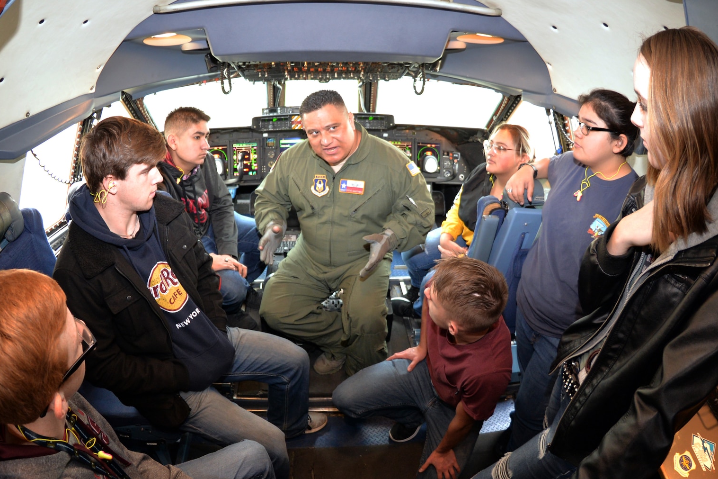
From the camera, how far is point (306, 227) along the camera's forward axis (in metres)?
3.40

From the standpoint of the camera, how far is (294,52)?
3.56 meters

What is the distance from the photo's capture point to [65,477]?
129 centimetres

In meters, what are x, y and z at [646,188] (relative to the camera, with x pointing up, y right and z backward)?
(0.14, 0.80, -1.62)

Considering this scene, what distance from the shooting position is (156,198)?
2.32 metres

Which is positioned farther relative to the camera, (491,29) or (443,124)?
(443,124)

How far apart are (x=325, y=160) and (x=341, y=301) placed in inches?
35.5

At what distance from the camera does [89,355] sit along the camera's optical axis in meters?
1.96

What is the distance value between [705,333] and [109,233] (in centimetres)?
181

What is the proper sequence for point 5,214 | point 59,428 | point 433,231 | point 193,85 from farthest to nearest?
point 193,85 > point 433,231 > point 5,214 > point 59,428

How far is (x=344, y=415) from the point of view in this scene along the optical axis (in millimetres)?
2872

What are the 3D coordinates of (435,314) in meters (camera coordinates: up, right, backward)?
(-0.29, 0.30, -2.21)

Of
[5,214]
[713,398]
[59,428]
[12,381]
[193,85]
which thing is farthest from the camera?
[193,85]

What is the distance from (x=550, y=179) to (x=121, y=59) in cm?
279

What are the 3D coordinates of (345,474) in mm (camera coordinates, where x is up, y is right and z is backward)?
(-1127, -64, -2692)

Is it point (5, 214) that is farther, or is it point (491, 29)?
point (491, 29)

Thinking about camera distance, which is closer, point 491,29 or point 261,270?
point 491,29

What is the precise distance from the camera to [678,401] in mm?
1315

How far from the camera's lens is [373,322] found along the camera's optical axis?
322 cm

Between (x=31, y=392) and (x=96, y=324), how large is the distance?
839 mm

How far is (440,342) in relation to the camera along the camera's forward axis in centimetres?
239

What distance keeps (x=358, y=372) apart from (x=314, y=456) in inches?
18.7

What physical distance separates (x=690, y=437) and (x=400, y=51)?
2579 millimetres
